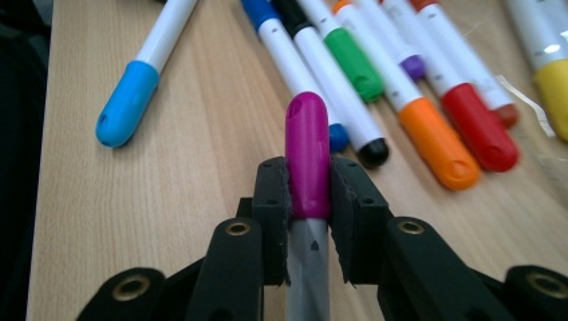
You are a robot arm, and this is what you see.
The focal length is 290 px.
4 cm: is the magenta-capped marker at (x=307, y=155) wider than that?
nope
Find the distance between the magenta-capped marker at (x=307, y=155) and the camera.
10.0 cm
